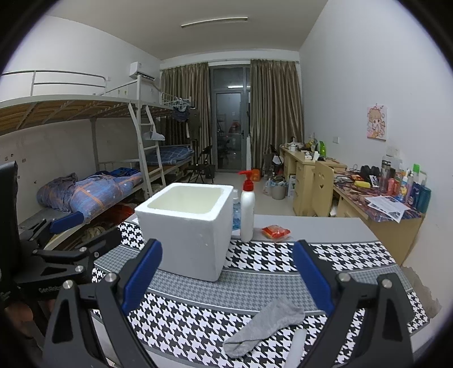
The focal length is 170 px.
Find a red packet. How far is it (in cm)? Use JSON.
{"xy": [276, 232], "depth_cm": 46.9}
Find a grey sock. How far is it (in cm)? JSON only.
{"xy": [265, 323], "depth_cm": 22.7}
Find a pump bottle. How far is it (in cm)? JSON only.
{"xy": [247, 209], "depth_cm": 43.9}
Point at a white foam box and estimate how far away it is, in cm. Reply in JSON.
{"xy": [185, 226], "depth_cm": 29.2}
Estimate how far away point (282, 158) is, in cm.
318.9
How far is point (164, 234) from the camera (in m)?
0.310
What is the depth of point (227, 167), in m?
4.179
